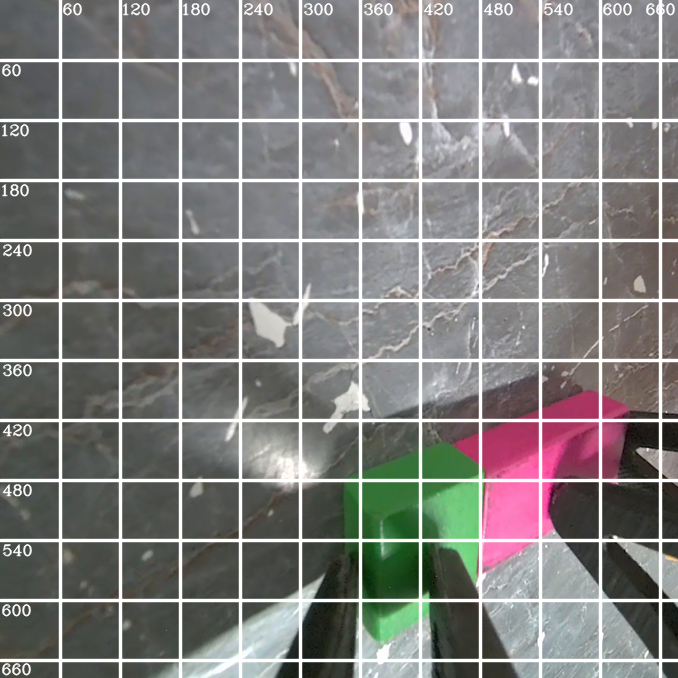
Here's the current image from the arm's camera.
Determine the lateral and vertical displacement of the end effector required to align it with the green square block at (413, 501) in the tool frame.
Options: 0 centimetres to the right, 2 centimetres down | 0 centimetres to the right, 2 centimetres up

0 centimetres to the right, 2 centimetres up

